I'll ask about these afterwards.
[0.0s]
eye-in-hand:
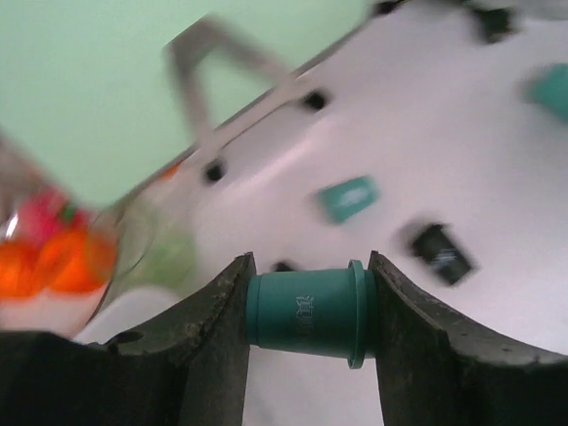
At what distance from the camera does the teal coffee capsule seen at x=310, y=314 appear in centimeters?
12.1 cm.

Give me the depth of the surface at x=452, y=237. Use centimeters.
27.3 cm.

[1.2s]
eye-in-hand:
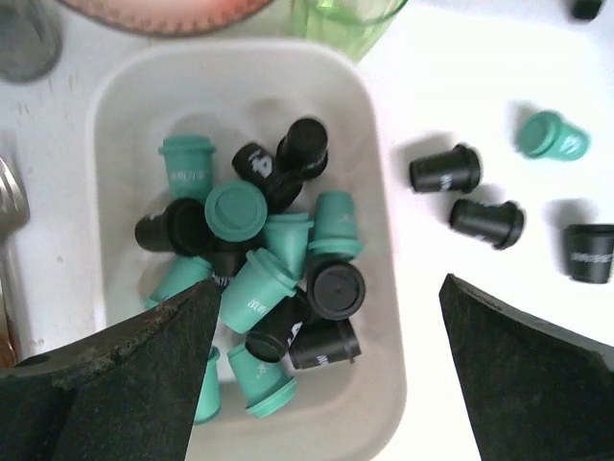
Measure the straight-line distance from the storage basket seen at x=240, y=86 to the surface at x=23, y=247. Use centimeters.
17.6 cm.

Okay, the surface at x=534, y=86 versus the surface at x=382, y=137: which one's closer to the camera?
The surface at x=382, y=137.

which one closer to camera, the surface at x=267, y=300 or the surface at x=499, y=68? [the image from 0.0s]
The surface at x=267, y=300.

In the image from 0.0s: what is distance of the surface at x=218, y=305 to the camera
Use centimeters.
9.3 cm.

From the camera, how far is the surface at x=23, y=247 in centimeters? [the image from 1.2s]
24.3 cm.

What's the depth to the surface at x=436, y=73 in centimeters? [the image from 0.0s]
35.7 cm.

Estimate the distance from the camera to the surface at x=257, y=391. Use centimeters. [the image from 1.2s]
22.5 cm.

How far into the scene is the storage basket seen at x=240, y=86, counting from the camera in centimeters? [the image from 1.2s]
24.5 cm.

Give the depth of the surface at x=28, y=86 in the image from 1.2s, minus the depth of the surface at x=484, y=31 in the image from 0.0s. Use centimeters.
-8.6 cm.

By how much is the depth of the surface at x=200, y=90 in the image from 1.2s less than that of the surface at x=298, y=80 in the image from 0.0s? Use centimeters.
12.3 cm.

